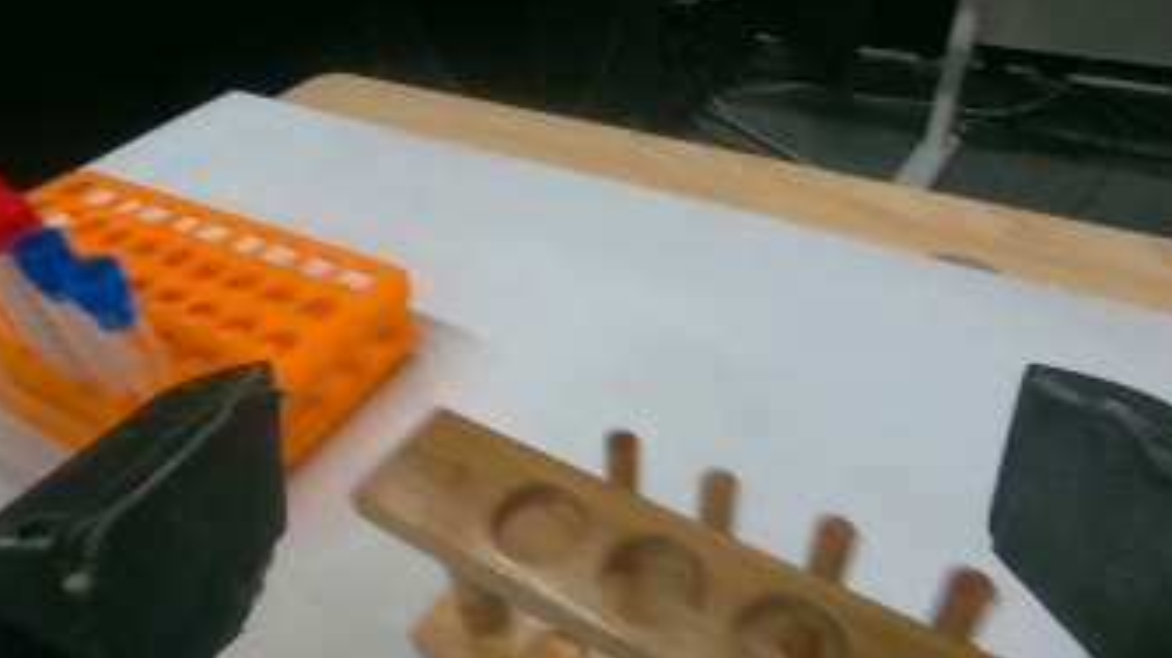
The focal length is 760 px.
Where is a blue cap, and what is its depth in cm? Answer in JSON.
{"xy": [99, 288], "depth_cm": 21.6}
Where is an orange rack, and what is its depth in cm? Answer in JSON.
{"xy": [253, 292], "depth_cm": 31.9}
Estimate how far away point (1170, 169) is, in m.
1.52
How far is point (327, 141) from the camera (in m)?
0.53
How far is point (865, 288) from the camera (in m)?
0.36
